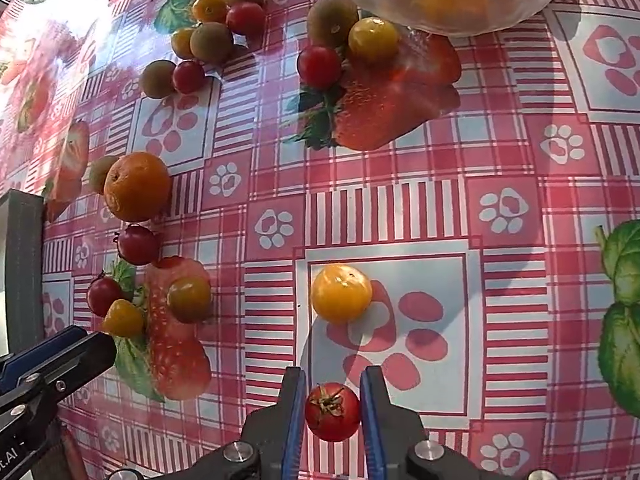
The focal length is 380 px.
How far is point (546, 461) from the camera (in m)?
0.120
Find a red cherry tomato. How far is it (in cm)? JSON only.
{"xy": [331, 406], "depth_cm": 11.7}
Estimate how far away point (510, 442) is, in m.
0.126
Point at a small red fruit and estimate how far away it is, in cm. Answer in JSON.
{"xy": [187, 78], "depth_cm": 18.3}
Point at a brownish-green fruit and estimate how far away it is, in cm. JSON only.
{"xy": [331, 20], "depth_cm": 14.6}
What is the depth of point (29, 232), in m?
0.234
